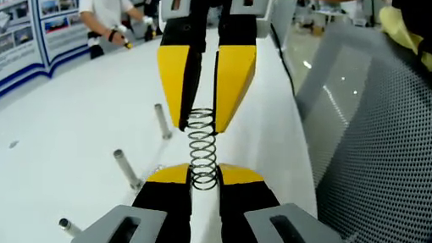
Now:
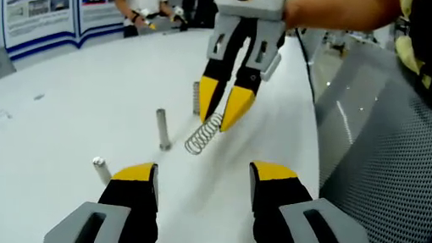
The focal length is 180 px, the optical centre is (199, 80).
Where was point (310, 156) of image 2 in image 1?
[303, 162]
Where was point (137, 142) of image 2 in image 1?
[108, 183]
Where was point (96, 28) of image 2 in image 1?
[63, 54]
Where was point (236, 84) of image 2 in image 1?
moved
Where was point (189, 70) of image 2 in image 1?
[155, 84]
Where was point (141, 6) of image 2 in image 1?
[104, 21]
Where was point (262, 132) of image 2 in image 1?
[242, 145]
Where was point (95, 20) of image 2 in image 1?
[60, 46]
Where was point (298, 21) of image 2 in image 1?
moved
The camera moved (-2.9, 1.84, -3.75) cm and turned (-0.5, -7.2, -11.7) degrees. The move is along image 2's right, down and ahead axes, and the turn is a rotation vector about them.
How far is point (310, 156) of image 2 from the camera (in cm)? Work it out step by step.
In image 1: (303, 162)
Lens distortion: too large to triangulate
Depth ≈ 19.7 cm
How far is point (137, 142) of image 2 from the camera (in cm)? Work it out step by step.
In image 1: (108, 183)
Lens distortion: too large to triangulate
Depth ≈ 23.4 cm
